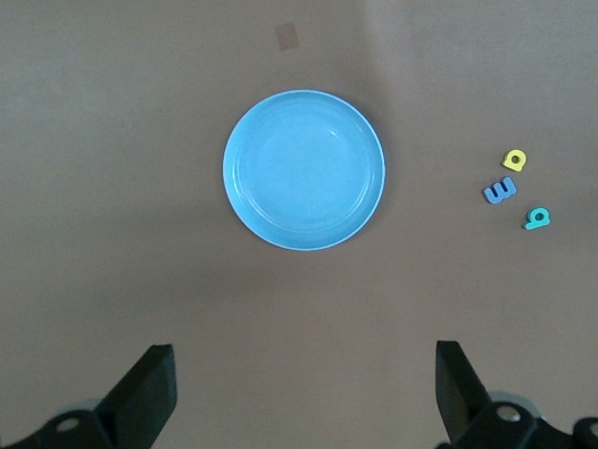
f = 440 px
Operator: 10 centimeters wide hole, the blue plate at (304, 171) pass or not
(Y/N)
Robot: N
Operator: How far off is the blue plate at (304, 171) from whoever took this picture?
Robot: I'd estimate 55.7 centimeters.
